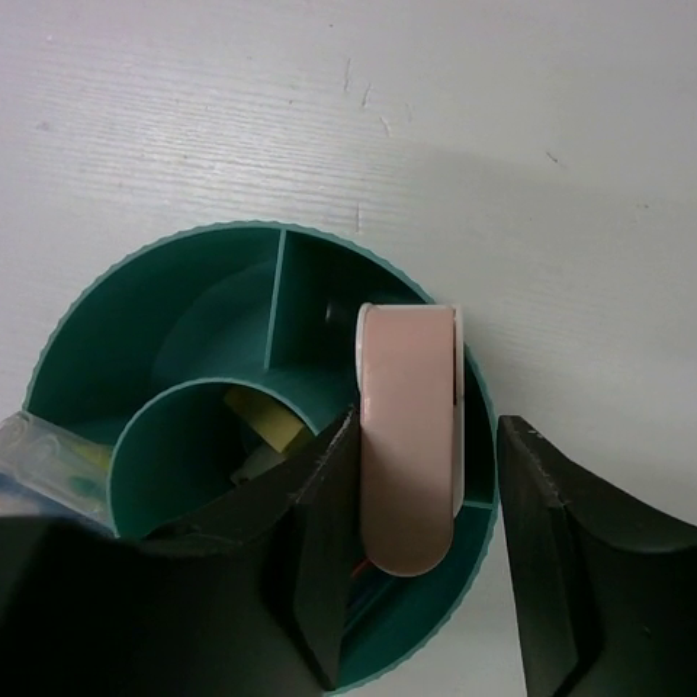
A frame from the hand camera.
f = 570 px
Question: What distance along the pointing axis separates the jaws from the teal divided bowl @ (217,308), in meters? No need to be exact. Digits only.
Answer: 0.08

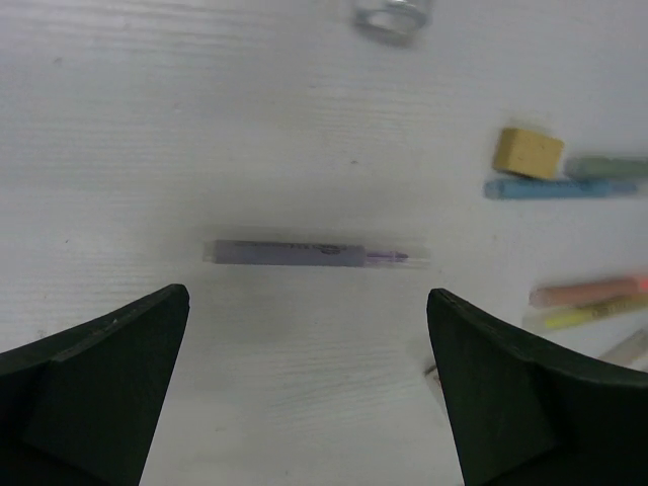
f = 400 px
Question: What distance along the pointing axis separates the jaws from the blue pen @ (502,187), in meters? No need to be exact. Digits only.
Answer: 0.08

